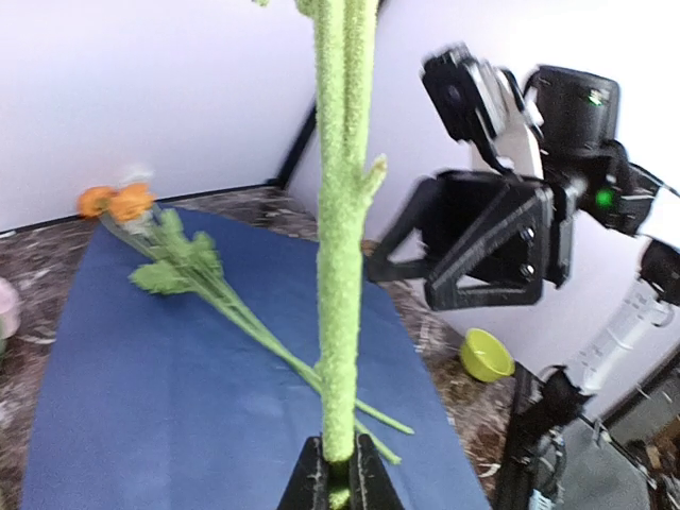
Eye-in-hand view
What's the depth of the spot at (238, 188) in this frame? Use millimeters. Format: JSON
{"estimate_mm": 775}
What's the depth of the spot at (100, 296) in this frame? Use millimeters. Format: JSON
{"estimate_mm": 377}
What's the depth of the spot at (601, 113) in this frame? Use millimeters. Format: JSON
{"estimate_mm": 194}
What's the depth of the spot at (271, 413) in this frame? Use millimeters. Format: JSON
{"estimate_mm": 377}
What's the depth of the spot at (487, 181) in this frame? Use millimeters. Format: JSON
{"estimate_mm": 193}
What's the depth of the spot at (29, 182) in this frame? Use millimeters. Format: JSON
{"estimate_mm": 373}
